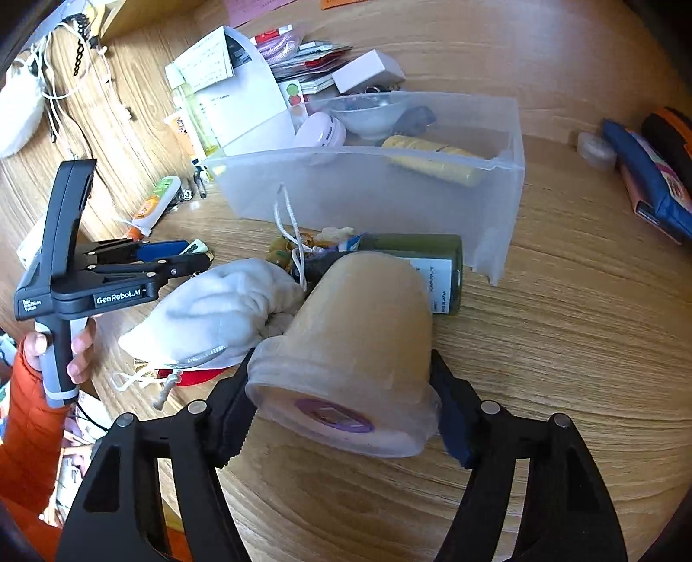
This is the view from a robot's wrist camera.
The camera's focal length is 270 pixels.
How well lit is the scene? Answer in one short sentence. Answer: The scene is brightly and fairly evenly lit.
Need to know the nearer one: the spot at [366, 515] or the spot at [549, 294]. Answer: spot at [366, 515]
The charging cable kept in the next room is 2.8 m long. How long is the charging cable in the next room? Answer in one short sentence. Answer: The charging cable is 2.8 m long.
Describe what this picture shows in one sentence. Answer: A black gripper holds a beige plastic cup over a wooden desk with a clear bin, a pale drawstring pouch and a green bottle, while a hand at the left holds another gripper device.
How much farther off is the spot at [546, 281] than the spot at [538, 369] (mm)? Just the number. Answer: 29
Is the dark green bottle at pixel [414, 259] in excess of 300 mm from the lens? Answer: nope
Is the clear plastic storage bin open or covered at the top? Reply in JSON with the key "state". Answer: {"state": "open"}
